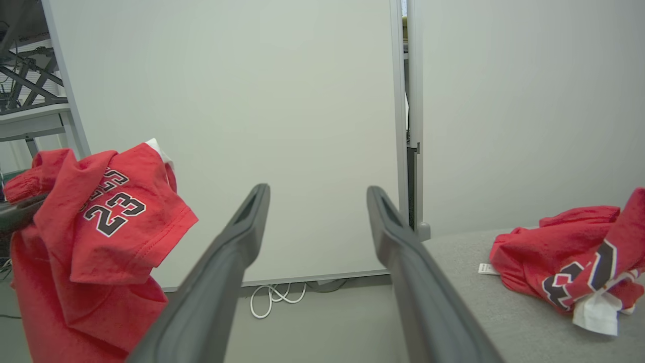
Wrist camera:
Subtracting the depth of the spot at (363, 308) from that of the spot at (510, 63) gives -0.14 meters.
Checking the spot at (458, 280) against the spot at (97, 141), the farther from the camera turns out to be the spot at (97, 141).
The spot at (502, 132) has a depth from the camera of 0.70 meters.
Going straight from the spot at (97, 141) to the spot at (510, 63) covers 1.24 meters.
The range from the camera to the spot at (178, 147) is 0.75 meters.
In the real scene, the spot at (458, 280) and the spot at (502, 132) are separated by 0.54 meters, point to point.
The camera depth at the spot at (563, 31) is 0.62 meters.
